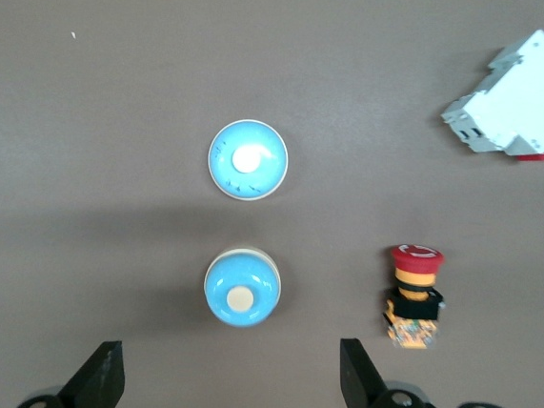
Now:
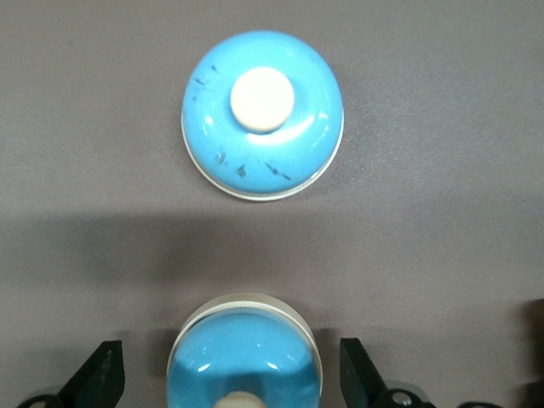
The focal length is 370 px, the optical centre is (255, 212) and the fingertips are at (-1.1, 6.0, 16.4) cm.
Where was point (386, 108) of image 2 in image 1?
[311, 150]
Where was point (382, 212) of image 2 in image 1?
[310, 203]
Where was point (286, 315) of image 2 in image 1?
[262, 255]
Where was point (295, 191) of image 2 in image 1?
[265, 195]
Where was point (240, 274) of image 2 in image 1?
[239, 236]
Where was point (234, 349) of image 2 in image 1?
[237, 271]
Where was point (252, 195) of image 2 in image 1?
[245, 198]
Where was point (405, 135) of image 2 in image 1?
[321, 164]
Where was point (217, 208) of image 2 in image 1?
[227, 204]
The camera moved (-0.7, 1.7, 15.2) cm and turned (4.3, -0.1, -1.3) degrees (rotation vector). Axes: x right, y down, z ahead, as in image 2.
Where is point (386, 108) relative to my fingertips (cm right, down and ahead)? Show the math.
Same point in image 1: (311, 150)
Lens distortion: small
Without the rotation = (311, 150) rotated by (-4.3, 0.1, 1.3) degrees = (312, 180)
Parallax in x = 312 - 386 = -74 px
Pixels from centre = 312 - 255 = 57 px
Depth = (focal length * move right - pixels from centre * move ahead) / parallax = (370 * (-0.7) - 57 * 15.2) / (-74) = (-259 - 866.4) / (-74) = -1125.4 / (-74) = 15.2 cm
Right of the camera = (x - centre x) * depth / focal length = (386 - 255) * 15.2 / 370 = 5.4 cm
Down from the camera = (y - centre y) * depth / focal length = (108 - 212) * 15.2 / 370 = -4.3 cm
From the fingertips = (right, down, depth) - fingertips = (5.4, -4.3, 15.2) - (-1.1, 6.0, 16.4) = (6.5, -10.3, -1.2) cm
Between the fingers? no
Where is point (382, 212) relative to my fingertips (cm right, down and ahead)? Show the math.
Same point in image 1: (310, 203)
Lens distortion: small
Without the rotation = (310, 203) rotated by (-4.3, 0.1, 1.3) degrees = (311, 232)
Parallax in x = 311 - 382 = -71 px
Pixels from centre = 311 - 255 = 56 px
Depth = (focal length * move right - pixels from centre * move ahead) / parallax = (370 * (-0.7) - 56 * 15.2) / (-71) = (-259 - 851.2) / (-71) = -1110.2 / (-71) = 15.6 cm
Right of the camera = (x - centre x) * depth / focal length = (382 - 255) * 15.6 / 370 = 5.4 cm
Down from the camera = (y - centre y) * depth / focal length = (212 - 212) * 15.6 / 370 = 0.0 cm
From the fingertips = (right, down, depth) - fingertips = (5.4, 0.0, 15.6) - (-1.1, 6.0, 16.4) = (6.5, -6.0, -0.8) cm
Between the fingers? no
